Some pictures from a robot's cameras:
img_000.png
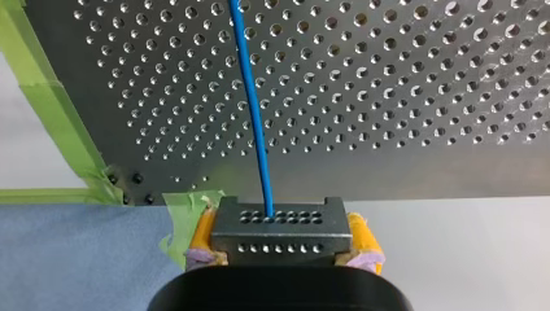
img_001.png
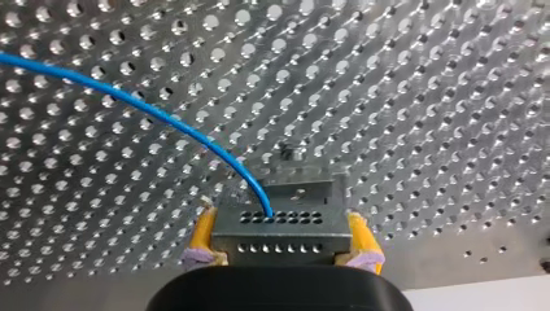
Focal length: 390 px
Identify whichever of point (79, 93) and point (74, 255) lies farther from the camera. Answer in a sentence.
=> That's point (74, 255).
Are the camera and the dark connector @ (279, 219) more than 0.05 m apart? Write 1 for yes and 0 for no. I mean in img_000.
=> 1
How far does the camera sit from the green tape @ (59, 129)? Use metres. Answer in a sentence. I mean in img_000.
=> I'd estimate 0.381 m.
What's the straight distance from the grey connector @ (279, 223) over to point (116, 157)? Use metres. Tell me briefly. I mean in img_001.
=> Around 0.213 m.
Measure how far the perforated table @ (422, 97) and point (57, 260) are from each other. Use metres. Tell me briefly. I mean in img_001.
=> About 0.326 m apart.
